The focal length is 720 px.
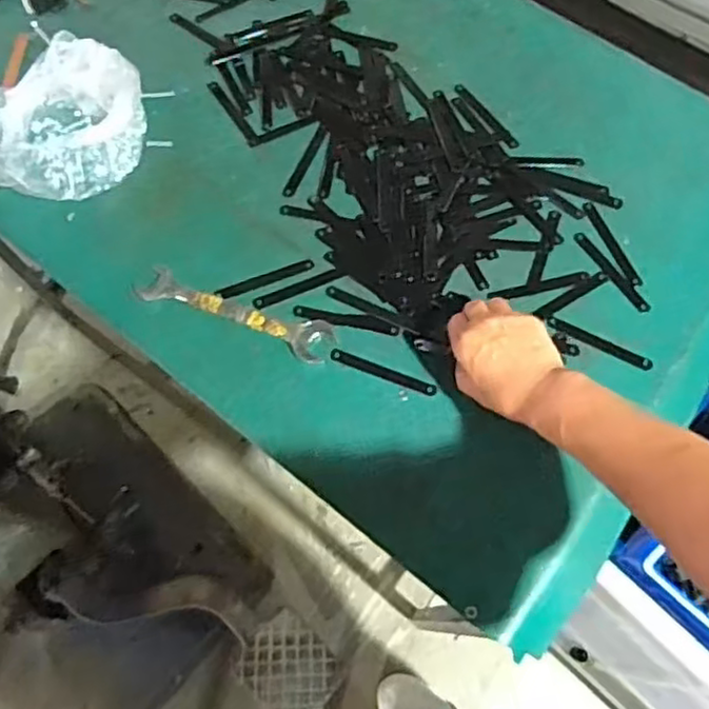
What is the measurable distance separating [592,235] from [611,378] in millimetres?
153

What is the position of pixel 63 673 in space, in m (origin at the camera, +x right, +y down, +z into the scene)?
(-0.510, 0.554, 1.316)

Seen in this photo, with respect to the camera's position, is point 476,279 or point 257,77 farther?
point 257,77

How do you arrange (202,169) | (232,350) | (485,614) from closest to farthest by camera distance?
1. (485,614)
2. (232,350)
3. (202,169)

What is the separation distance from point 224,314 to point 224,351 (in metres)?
0.037

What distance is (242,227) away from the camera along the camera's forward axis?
729 mm

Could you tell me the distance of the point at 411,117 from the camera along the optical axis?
2.522ft

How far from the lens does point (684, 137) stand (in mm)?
747

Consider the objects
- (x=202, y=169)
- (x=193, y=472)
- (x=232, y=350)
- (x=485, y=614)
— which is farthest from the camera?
(x=193, y=472)

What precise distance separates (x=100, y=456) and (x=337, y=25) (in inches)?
39.10

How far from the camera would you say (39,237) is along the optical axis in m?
0.710

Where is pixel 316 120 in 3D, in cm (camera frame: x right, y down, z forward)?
(-4.2, -26.0, 77.4)

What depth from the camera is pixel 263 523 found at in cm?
148.2

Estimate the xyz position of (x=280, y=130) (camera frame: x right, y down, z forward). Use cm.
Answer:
(-8.1, -24.8, 77.0)

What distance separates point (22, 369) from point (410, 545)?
48.80 inches

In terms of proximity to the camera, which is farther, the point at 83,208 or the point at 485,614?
the point at 83,208

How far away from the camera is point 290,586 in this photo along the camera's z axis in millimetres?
1421

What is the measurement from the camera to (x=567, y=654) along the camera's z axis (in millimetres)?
1295

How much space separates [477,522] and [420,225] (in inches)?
11.55

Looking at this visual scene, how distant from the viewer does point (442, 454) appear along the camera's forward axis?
24.71 inches

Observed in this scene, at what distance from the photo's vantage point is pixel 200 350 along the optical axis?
67.4cm

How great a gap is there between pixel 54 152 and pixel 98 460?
86.7cm
